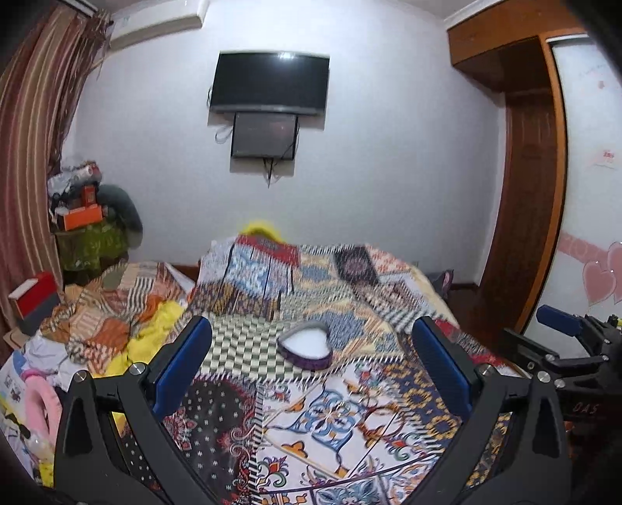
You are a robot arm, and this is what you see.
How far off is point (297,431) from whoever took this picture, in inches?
9.1
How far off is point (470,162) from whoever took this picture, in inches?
63.8
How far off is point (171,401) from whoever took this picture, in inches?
2.6
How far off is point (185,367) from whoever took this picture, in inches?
3.2
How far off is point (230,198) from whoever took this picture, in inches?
58.5
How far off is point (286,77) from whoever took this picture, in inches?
47.7
